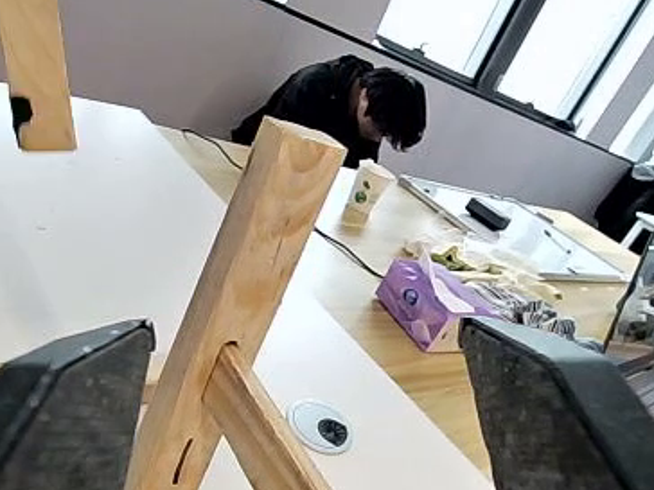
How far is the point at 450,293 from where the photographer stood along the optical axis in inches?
27.71

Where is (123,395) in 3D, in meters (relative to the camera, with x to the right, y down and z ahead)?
(-0.033, 0.024, 0.085)

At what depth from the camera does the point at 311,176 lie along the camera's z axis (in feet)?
0.669

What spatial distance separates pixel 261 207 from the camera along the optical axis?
19.6cm

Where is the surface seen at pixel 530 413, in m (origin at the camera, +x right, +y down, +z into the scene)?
(0.027, 0.023, 0.072)

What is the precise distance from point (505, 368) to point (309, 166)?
0.432 ft

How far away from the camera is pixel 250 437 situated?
19.9cm

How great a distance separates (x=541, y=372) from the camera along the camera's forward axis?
0.072 m

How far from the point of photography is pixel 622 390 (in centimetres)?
6.6

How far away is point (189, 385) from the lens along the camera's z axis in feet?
0.703

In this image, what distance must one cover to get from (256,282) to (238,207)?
31 millimetres

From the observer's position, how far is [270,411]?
0.656 ft

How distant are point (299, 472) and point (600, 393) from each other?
0.445 ft

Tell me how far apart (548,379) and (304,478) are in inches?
5.12

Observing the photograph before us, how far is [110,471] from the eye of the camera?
0.257 feet

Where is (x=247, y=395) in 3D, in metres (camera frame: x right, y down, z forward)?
(-0.031, 0.059, 0.205)
